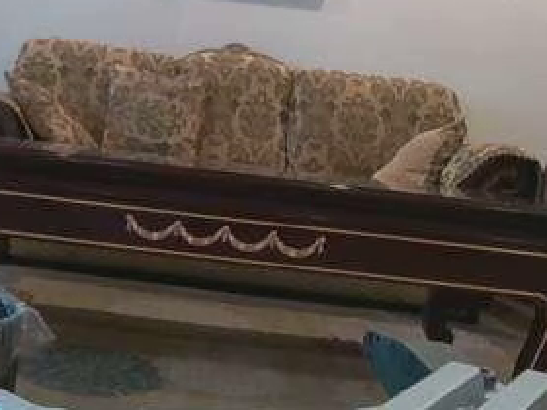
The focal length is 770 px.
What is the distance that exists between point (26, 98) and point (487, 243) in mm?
1907

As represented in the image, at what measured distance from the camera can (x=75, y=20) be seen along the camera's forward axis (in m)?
3.680

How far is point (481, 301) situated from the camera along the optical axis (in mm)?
2961

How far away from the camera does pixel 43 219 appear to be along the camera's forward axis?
1708mm

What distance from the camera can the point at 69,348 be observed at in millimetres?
1934

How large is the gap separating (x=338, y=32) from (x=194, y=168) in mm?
2324

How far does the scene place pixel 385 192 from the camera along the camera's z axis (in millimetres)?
1744

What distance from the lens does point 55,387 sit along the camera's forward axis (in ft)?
5.382

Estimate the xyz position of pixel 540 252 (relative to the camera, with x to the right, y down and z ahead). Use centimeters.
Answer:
(58.7, 10.4, 183.5)

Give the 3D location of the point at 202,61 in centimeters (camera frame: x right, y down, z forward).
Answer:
(-33.4, -66.7, 352.4)

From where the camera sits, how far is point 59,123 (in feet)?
9.727

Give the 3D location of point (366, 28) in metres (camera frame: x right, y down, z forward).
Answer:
(0.443, -0.872, 3.842)

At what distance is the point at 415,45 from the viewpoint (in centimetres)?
387.6

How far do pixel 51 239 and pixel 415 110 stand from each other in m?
2.234

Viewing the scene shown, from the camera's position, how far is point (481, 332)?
2.850m

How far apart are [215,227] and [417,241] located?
45.3 centimetres

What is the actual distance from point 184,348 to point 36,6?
2.274 metres

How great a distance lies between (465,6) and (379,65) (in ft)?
1.645
